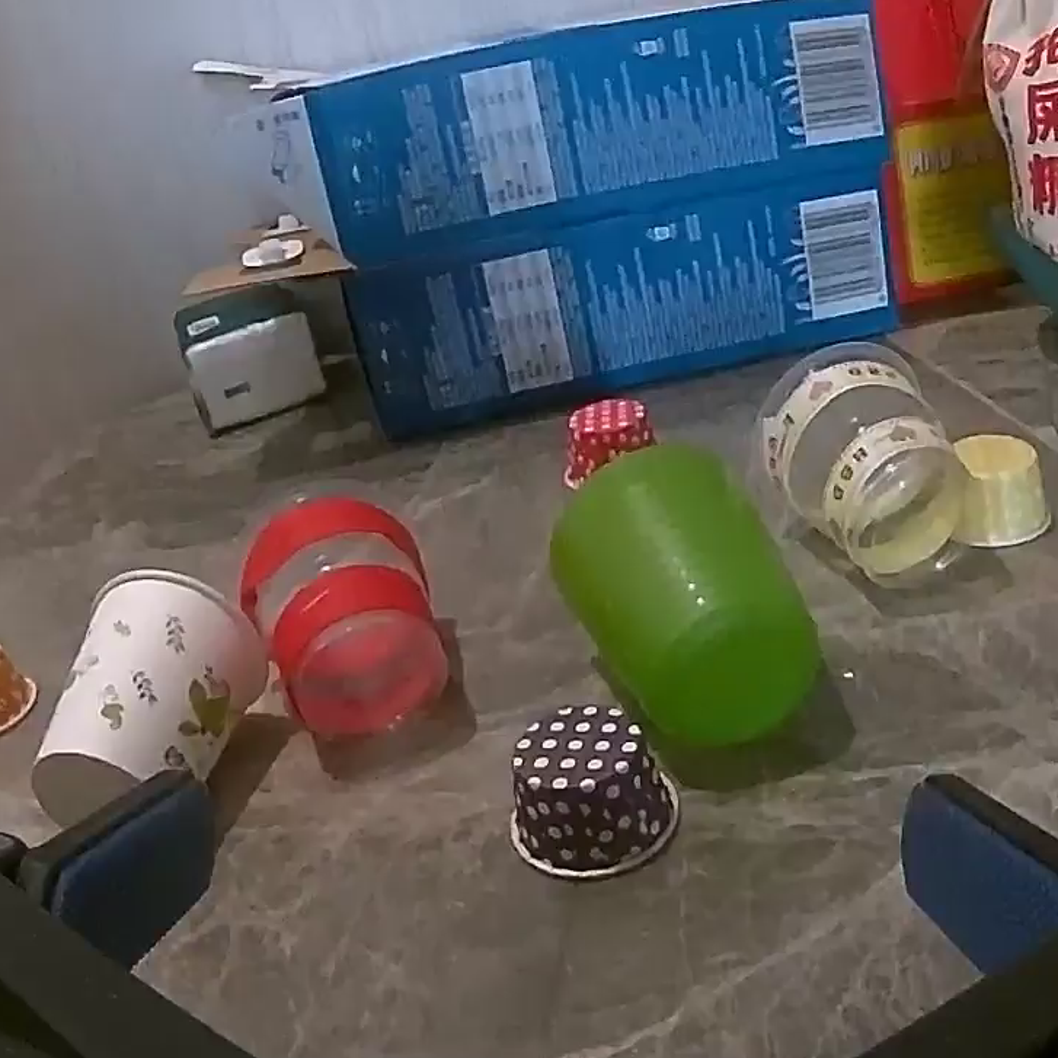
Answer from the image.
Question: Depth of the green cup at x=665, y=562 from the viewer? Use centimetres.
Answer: around 32.1 cm

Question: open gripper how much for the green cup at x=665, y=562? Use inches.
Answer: around 2.4 in

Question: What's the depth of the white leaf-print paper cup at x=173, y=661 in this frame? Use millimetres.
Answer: around 340 mm

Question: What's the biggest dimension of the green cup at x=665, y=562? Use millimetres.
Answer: around 99 mm

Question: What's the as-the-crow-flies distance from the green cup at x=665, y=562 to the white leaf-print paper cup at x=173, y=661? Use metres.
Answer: around 0.163 m

